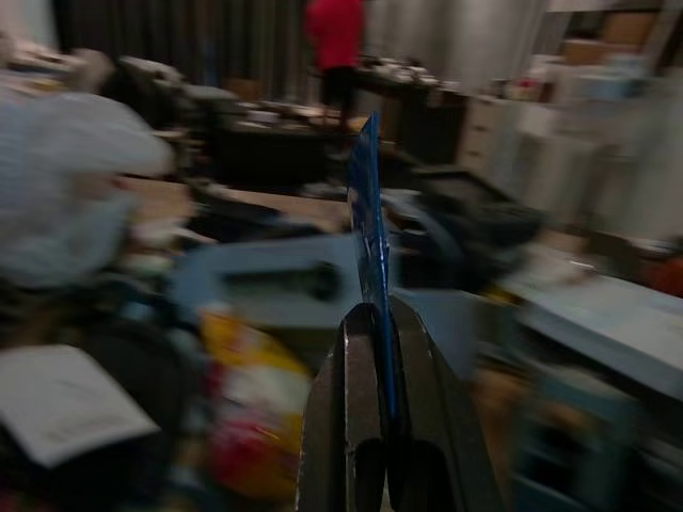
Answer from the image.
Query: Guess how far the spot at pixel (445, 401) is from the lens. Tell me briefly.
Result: Close to 2.8 in.
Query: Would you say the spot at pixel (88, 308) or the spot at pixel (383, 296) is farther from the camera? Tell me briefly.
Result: The spot at pixel (88, 308) lies farther out.
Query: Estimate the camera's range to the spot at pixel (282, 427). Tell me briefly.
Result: 8.4 in, roughly.
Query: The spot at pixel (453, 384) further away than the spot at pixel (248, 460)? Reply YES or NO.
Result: NO
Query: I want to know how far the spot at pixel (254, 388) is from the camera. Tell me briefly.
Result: Depth: 8.9 in.
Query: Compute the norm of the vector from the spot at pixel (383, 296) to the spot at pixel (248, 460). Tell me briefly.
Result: Roughly 6.3 in in a straight line.
